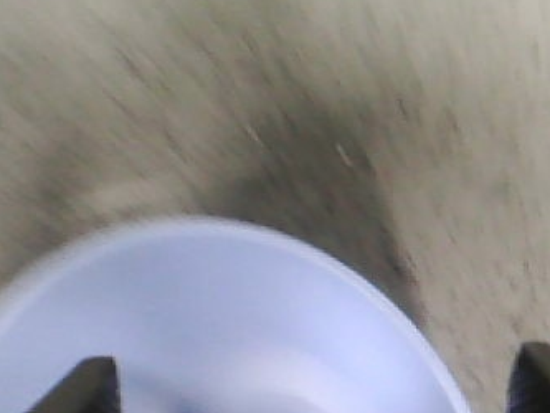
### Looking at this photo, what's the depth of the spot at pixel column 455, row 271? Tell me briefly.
The range from the camera to the spot at pixel column 455, row 271 is 251 mm.

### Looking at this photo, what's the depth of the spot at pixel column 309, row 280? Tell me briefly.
The range from the camera to the spot at pixel column 309, row 280 is 211 mm.

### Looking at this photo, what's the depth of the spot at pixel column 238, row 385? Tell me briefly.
The range from the camera to the spot at pixel column 238, row 385 is 253 mm.

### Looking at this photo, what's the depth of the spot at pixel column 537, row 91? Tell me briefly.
The range from the camera to the spot at pixel column 537, row 91 is 255 mm.

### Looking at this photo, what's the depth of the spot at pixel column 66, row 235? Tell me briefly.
The range from the camera to the spot at pixel column 66, row 235 is 296 mm.

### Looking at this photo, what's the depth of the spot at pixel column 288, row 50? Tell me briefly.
The range from the camera to the spot at pixel column 288, row 50 is 283 mm.

